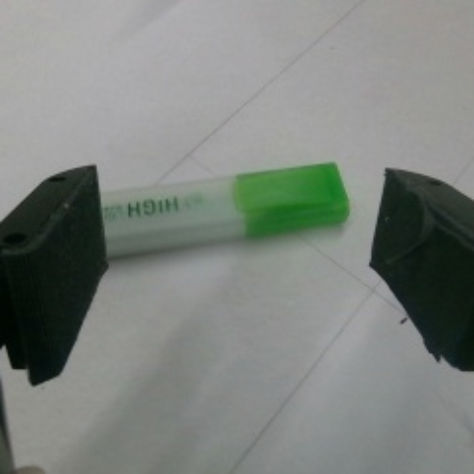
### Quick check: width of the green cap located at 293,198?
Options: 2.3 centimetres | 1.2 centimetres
2.3 centimetres

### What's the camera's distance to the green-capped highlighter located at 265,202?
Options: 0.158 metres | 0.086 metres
0.158 metres

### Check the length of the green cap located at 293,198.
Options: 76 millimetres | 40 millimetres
40 millimetres

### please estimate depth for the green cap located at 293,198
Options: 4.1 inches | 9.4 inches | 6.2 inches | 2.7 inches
6.2 inches

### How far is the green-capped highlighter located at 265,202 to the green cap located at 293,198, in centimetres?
1.0 centimetres

